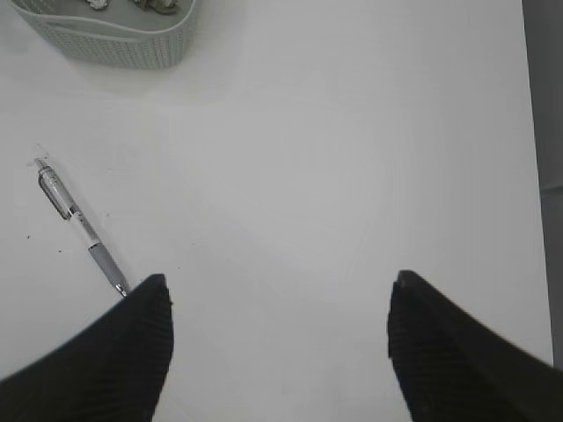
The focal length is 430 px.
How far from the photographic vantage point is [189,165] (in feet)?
1.362

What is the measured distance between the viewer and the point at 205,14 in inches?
17.61

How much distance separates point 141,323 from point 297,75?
39.0cm

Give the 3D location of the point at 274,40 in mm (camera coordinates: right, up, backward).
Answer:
(-9, 162, -454)

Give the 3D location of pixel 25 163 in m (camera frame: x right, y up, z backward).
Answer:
(-0.231, 0.027, -0.391)

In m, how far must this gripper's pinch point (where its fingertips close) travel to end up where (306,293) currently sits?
0.298

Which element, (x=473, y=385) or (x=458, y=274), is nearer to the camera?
(x=473, y=385)

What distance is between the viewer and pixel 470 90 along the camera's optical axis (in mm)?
479

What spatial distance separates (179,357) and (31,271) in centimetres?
14.8

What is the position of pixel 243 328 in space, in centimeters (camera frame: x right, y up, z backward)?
(-3.6, -12.2, -39.5)

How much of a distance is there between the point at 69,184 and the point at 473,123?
413 mm

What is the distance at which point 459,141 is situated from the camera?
18.31 inches

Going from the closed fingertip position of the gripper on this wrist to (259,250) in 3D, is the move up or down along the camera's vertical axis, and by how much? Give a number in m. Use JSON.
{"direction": "down", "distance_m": 0.028}

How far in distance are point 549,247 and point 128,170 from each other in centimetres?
48.9

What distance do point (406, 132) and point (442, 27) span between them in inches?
5.29

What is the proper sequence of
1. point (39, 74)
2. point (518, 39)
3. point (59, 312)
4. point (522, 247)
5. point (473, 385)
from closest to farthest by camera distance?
point (473, 385)
point (59, 312)
point (39, 74)
point (522, 247)
point (518, 39)

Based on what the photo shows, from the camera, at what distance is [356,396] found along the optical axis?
0.400 m

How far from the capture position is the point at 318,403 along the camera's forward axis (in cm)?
39.3

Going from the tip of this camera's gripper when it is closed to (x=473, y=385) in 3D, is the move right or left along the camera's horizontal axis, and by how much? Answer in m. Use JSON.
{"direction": "right", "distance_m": 0.034}

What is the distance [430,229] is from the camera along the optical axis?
1.450ft

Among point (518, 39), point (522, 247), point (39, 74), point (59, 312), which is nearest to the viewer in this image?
point (59, 312)

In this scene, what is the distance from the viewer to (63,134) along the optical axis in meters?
0.402

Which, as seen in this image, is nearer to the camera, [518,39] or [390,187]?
[390,187]

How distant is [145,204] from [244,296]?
12.6 cm

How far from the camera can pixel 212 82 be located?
0.435m

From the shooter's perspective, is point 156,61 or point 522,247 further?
point 522,247

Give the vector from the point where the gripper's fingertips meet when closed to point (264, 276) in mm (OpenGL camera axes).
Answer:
(-17, -52, -285)
